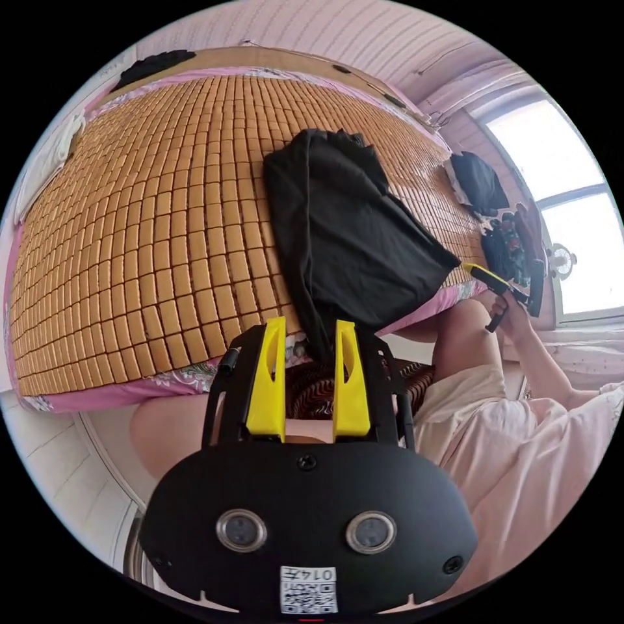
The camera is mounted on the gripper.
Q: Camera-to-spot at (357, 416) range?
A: 0.065m
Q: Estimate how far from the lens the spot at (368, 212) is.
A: 0.320m
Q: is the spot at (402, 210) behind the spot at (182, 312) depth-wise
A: yes
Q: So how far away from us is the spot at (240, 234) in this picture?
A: 0.229m
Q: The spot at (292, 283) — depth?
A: 0.251m
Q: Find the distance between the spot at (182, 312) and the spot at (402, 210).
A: 0.463m
